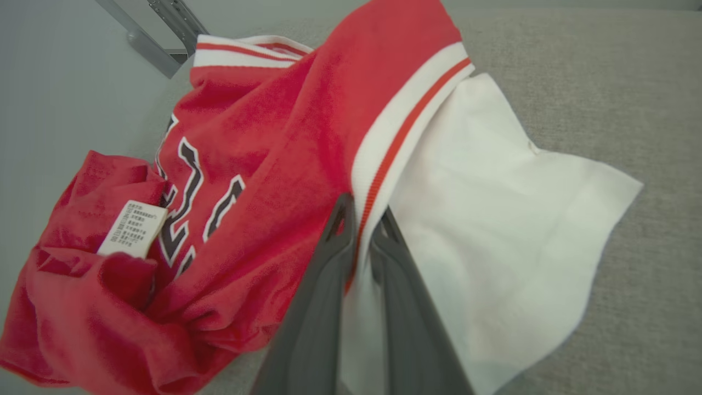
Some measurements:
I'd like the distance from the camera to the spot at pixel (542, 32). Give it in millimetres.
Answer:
around 140 mm
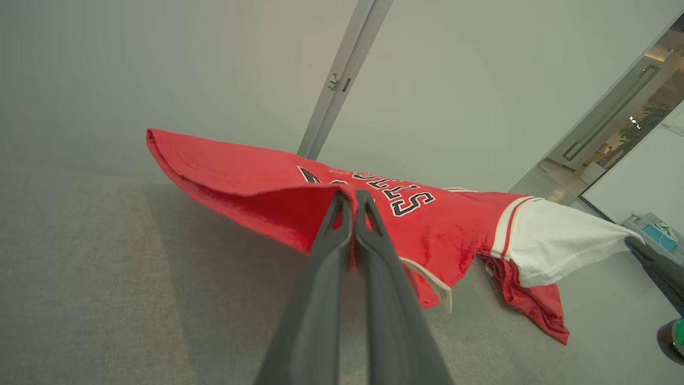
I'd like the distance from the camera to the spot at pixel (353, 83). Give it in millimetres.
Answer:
around 600 mm
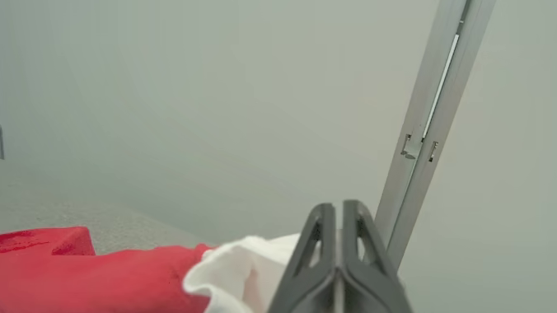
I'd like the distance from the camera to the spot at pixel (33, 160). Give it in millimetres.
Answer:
around 1002 mm
